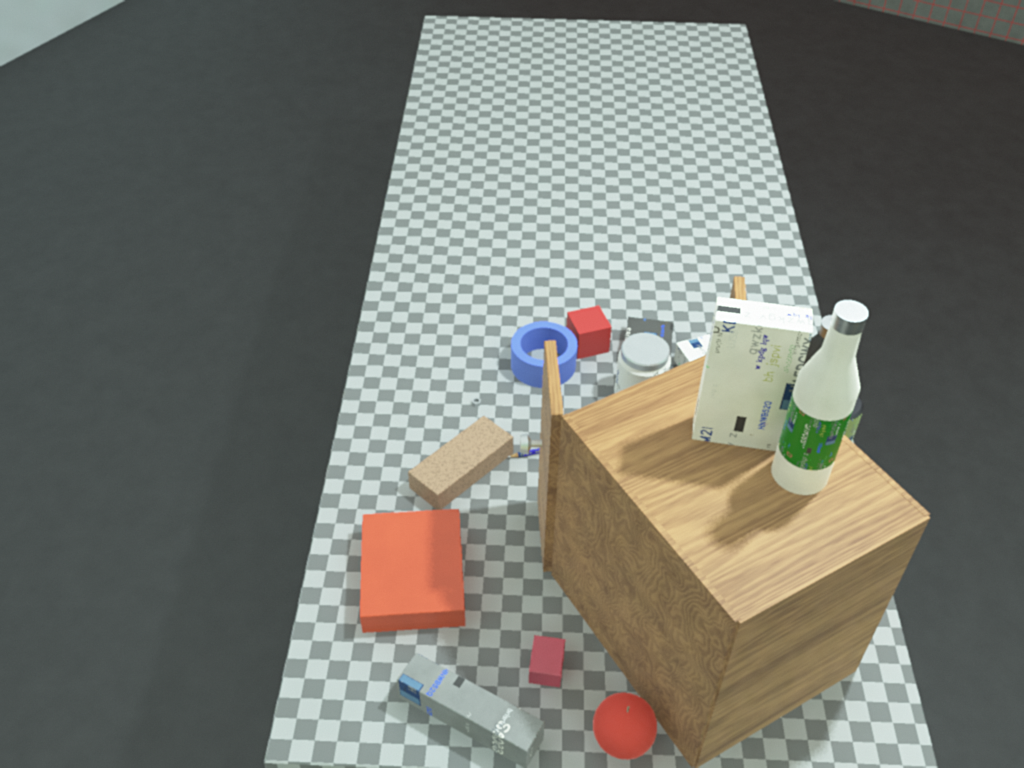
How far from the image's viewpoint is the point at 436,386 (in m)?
1.642

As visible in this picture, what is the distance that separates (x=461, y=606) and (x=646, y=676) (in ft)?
0.811

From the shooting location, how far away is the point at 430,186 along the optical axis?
2.031 metres

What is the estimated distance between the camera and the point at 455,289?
1.811 m

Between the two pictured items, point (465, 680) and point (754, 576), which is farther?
point (465, 680)

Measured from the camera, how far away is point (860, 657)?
1267 mm

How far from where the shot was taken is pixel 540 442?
52.98 inches

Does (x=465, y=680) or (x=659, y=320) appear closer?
(x=465, y=680)

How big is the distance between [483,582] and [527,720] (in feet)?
0.757

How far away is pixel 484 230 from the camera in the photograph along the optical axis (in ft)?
6.338

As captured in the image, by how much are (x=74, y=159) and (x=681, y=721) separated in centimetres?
286.4

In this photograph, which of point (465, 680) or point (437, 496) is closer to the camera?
point (465, 680)

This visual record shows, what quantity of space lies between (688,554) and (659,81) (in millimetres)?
1554

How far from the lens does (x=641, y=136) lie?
2167mm

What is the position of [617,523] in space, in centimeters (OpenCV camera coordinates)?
(11.6, 15.4, 114.2)

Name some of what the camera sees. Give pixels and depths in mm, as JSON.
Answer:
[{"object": "block", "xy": [590, 331], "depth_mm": 1654}]

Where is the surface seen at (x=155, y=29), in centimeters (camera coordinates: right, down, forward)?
(-135.0, -134.3, 392.5)

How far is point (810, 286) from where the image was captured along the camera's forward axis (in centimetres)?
182.6
